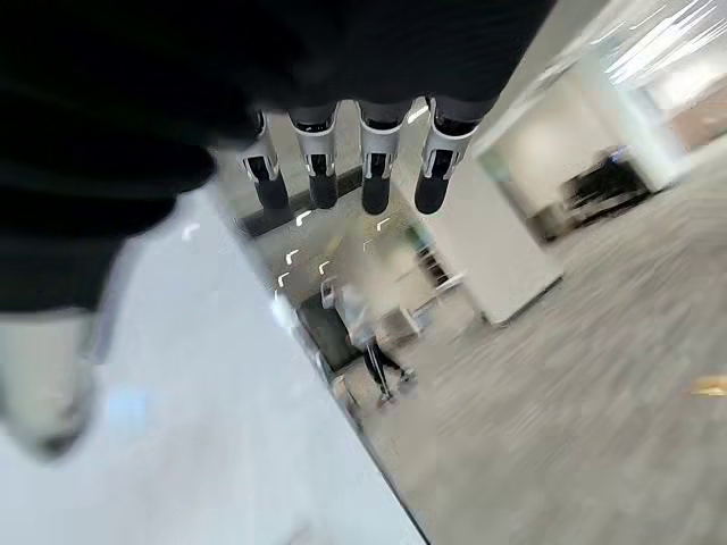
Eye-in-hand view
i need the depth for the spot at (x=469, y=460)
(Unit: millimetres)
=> The spot at (x=469, y=460) sits about 1704 mm away.
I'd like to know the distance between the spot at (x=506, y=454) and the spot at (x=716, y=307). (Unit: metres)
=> It comes to 1.195 m.
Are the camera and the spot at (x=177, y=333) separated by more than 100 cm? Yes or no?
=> no
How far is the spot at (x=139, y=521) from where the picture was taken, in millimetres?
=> About 457 mm.
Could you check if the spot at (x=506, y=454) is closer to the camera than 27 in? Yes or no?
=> no
